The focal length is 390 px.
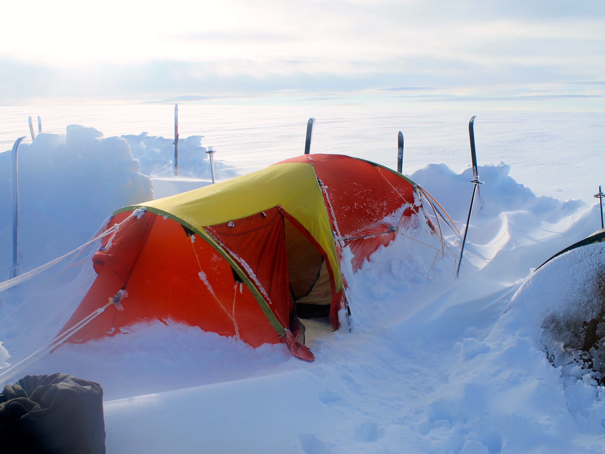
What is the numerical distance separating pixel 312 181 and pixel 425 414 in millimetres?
2731

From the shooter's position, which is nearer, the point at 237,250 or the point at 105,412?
the point at 105,412

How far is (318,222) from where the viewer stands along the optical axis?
159 inches

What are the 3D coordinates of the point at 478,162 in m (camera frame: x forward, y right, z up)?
(12.55, 5.65, 2.07)

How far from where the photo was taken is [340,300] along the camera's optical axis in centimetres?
400

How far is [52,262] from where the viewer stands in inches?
124

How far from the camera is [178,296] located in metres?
3.83

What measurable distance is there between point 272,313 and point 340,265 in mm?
1094

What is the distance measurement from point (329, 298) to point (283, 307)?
81 centimetres

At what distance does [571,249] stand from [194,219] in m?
3.19

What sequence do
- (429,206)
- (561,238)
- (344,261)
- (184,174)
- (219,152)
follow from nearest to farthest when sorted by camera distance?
(344,261) < (561,238) < (429,206) < (184,174) < (219,152)

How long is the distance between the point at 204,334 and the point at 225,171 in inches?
365

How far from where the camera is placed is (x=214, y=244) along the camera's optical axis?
3390mm

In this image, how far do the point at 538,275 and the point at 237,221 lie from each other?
269 cm

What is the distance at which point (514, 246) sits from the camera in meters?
5.63

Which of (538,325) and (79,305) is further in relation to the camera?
(79,305)

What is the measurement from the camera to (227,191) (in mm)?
4102

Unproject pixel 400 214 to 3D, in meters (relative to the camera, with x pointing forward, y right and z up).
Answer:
(5.41, 1.35, 0.18)

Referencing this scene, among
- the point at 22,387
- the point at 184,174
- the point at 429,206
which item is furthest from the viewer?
the point at 184,174

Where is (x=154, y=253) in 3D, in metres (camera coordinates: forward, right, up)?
(3.90, -1.47, -0.26)

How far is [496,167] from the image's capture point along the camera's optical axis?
8.51 m

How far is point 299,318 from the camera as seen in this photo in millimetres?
4438

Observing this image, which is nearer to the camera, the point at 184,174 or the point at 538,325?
the point at 538,325
